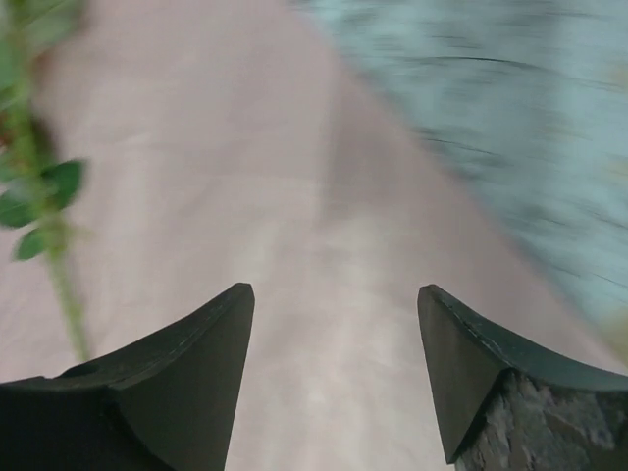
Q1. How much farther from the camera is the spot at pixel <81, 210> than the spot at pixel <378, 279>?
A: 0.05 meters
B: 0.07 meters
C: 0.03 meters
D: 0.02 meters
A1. B

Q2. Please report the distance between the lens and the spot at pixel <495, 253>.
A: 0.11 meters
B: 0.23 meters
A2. B

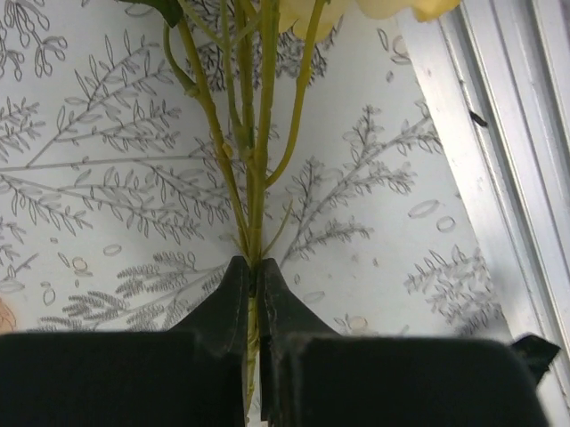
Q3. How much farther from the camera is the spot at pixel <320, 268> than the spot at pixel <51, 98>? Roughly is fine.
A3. 0.03 meters.

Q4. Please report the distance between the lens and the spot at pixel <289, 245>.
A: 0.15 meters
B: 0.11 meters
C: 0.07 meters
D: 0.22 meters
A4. A

